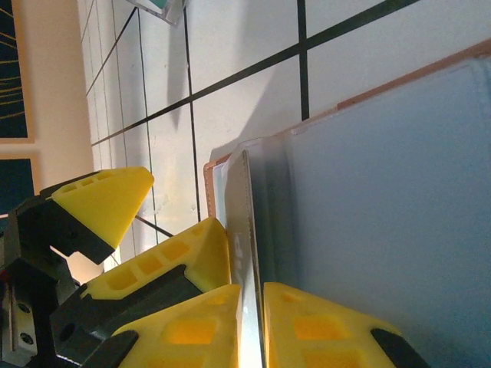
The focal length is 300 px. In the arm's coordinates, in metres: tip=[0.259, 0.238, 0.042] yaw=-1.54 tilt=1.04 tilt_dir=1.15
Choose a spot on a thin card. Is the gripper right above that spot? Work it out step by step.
Thin card: at (248, 221)
Spot straight below the gripper: (312, 280)
Offset right in the image ≈ -0.015 m
Offset up in the image ≈ 0.020 m
Image right, in the arm's axes = (cos(yaw), sin(yaw)) = (cos(-1.54), sin(-1.54)) = (0.031, -1.000)
Image up, in the arm's axes = (-sin(yaw), cos(yaw)) = (1.000, 0.031)
Move = offset right × image right + offset up × image up = -0.015 × (0.031, -1.000) + 0.020 × (1.000, 0.031) = (0.020, 0.016) m
New position = tip + move = (0.259, 0.238) + (0.020, 0.016) = (0.279, 0.254) m
Distance to move = √(0.020² + 0.016²) = 0.026 m
Lined up (within 0.02 m)? 0.026 ≥ 0.02, so no
